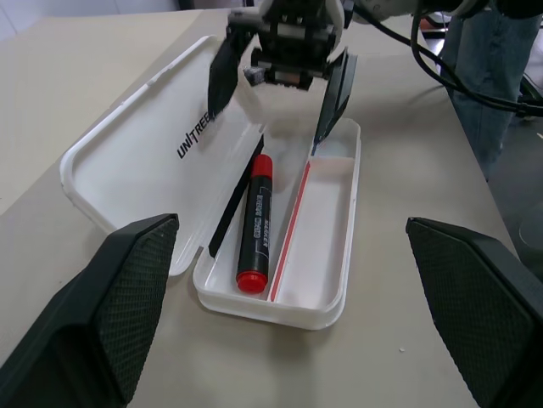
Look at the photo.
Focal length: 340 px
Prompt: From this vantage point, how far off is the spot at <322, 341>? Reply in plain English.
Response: The camera is separated from the spot at <322, 341> by 17.3 cm.

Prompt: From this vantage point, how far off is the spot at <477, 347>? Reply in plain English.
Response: The camera is separated from the spot at <477, 347> by 6.9 cm.

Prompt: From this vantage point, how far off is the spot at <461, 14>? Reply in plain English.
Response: The camera is separated from the spot at <461, 14> by 27.8 cm.

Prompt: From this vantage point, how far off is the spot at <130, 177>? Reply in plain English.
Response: The camera is separated from the spot at <130, 177> by 18.7 cm.

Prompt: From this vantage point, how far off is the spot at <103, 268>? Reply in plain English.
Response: The camera is separated from the spot at <103, 268> by 6.7 cm.

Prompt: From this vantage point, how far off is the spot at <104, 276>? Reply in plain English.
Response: The camera is separated from the spot at <104, 276> by 6.5 cm.

